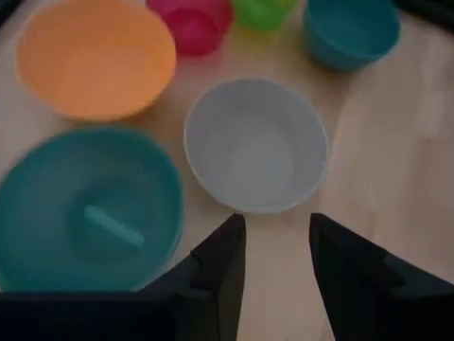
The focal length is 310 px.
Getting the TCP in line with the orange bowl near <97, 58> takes 8.7 inches to the left and 2.4 inches up.
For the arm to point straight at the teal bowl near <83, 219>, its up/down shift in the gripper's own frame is 4.1 inches down.
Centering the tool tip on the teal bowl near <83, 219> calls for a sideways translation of 7.6 inches to the left.
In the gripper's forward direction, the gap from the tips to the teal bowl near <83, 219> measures 7.7 inches.
